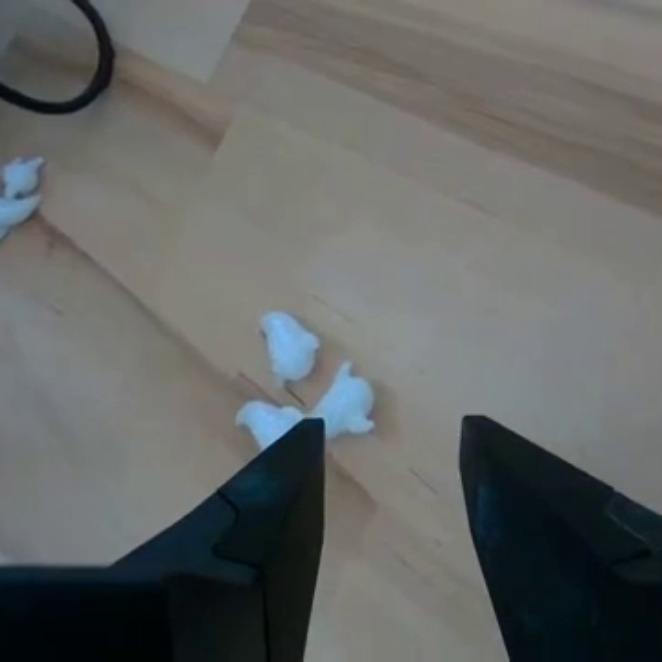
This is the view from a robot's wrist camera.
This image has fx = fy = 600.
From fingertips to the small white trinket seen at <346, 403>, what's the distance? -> 0.073 meters.
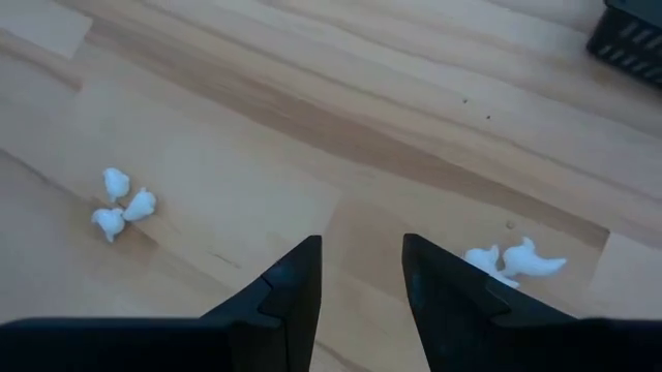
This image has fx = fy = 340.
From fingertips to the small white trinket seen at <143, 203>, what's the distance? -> 0.194 meters.
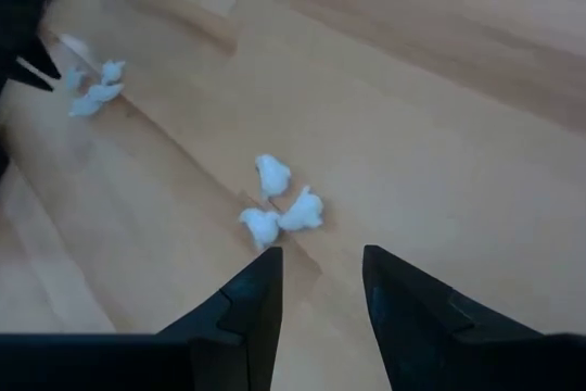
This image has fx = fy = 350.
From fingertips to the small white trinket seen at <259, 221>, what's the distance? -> 0.090 meters.
